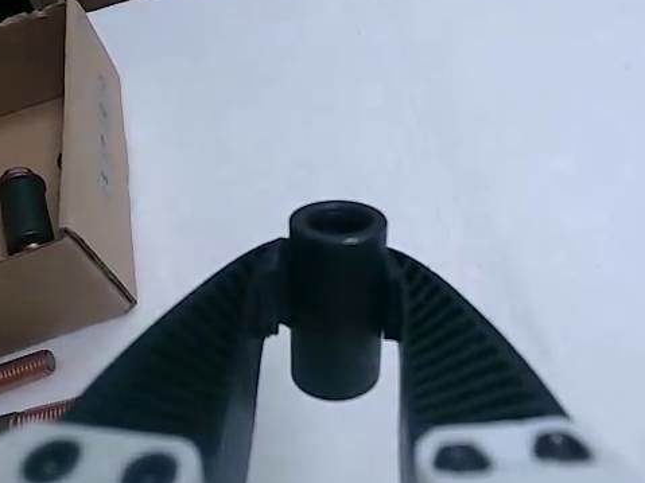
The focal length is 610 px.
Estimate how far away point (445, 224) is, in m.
0.225
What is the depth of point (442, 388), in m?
0.090
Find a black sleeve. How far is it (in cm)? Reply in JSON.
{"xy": [338, 298], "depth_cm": 12.2}
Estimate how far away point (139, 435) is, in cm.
7.8
